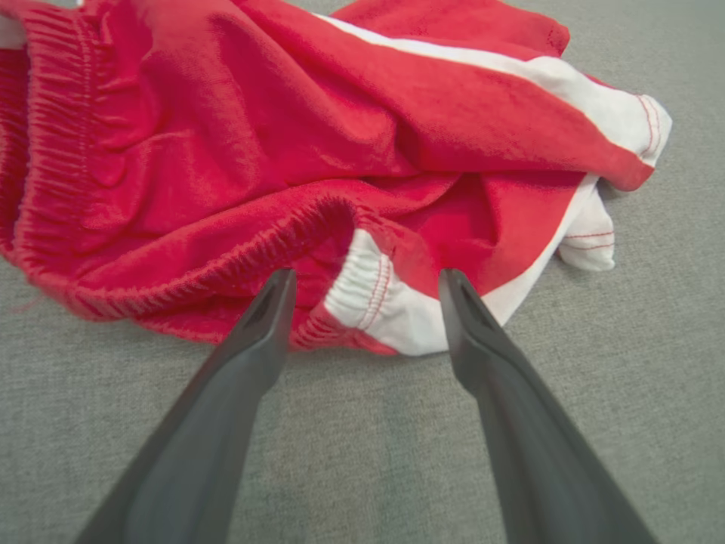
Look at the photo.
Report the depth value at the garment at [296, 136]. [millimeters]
About 122 mm.
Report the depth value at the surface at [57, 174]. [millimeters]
About 104 mm.
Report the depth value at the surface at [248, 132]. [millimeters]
About 114 mm.
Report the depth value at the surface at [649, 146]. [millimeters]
About 176 mm.
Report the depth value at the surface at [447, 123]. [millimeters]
About 129 mm.
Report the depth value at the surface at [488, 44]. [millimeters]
About 152 mm.
